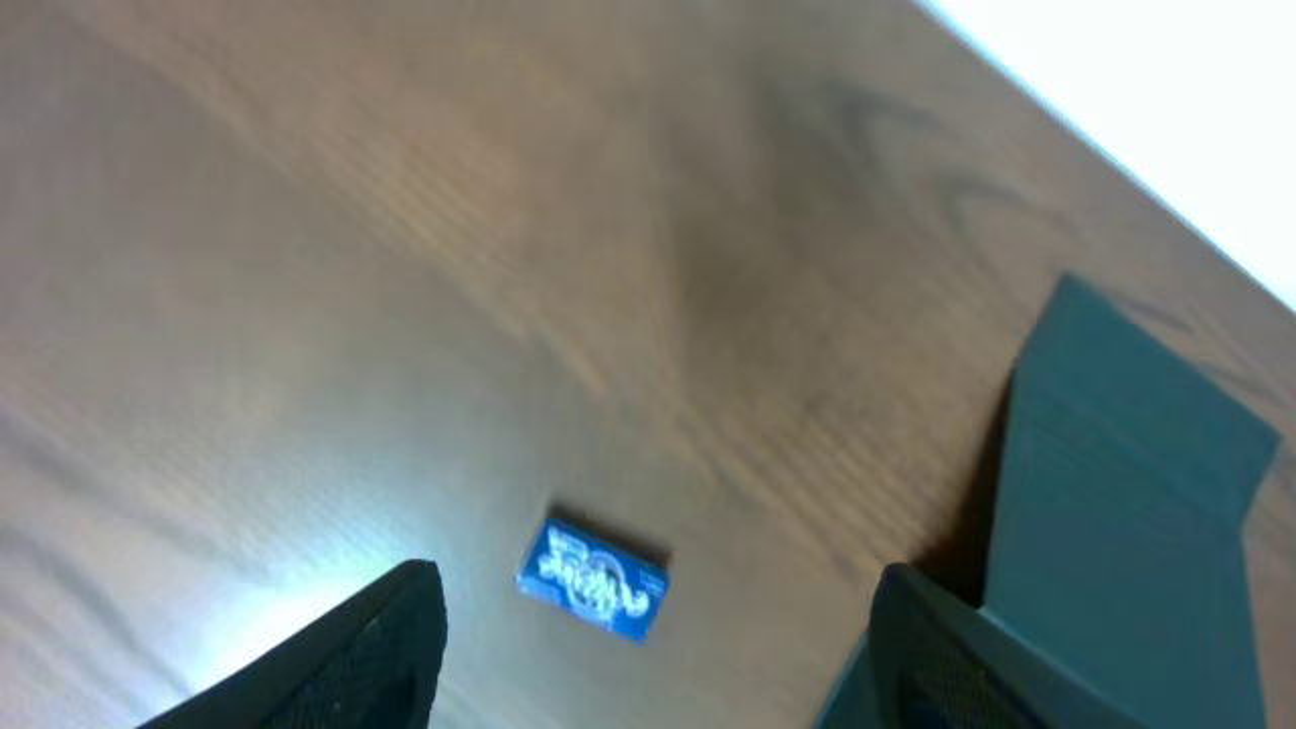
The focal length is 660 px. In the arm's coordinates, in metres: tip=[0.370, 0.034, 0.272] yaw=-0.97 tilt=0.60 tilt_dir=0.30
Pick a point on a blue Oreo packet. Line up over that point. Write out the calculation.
Blue Oreo packet: at (582, 576)
Where the gripper would land: (549, 478)
Gap right in the picture ≈ 0.017 m
Gap up in the picture ≈ -0.049 m
Picture right, in the arm's axes = (cos(yaw), sin(yaw)) = (cos(-0.97), sin(-0.97)) = (0.565, -0.825)
Picture up, in the arm's axes = (-sin(yaw), cos(yaw)) = (0.825, 0.565)
Move = gap right × picture right + gap up × picture up = 0.017 × (0.565, -0.825) + (-0.049) × (0.825, 0.565) = (-0.031, -0.042) m
Target = tip + move = (0.370, 0.034) + (-0.031, -0.042) = (0.339, -0.008) m
Distance to move = √((-0.031)² + (-0.042)²) = 0.052 m
Lined up before moving (within 0.02 m)? 0.052 ≥ 0.02, so no
